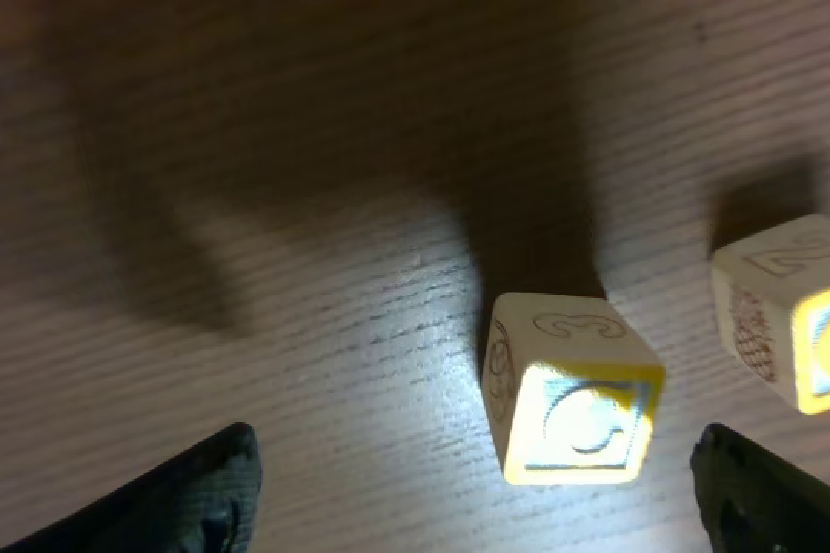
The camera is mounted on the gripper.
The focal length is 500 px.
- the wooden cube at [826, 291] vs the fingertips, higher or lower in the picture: higher
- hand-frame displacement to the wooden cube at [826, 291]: 6.9 centimeters to the right; 2.8 centimeters up; 1.4 centimeters forward
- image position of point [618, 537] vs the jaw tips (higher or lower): lower
